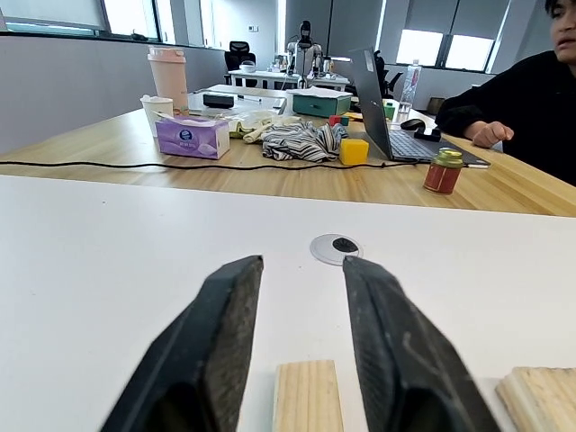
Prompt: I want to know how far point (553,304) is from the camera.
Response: 258 mm.

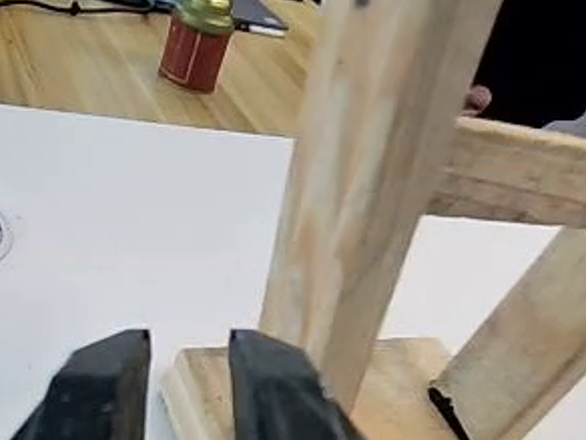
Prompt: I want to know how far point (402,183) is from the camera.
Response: 141 mm.

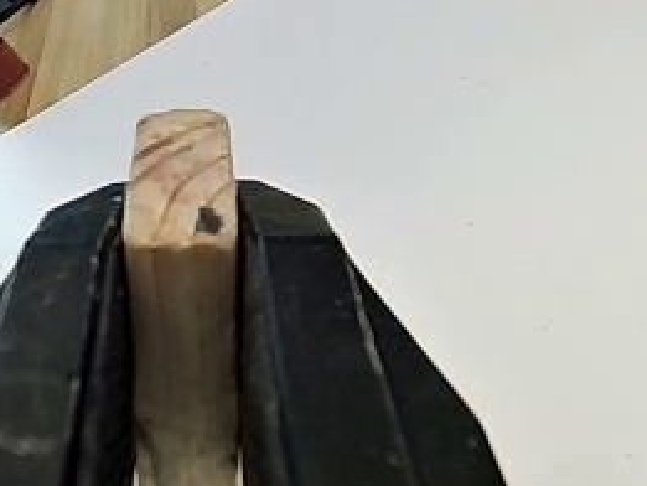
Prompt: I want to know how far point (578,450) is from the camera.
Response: 183 mm.

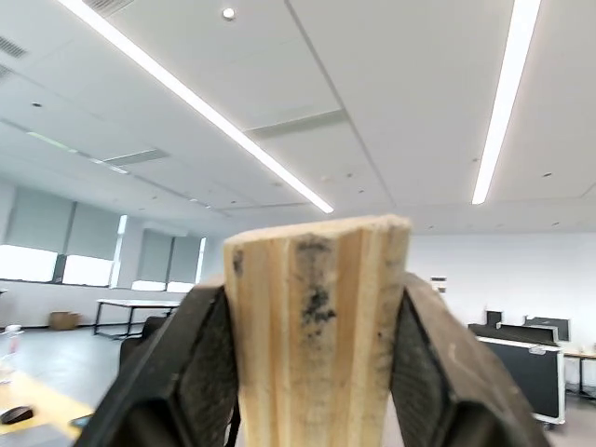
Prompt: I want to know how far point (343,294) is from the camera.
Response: 66 mm.

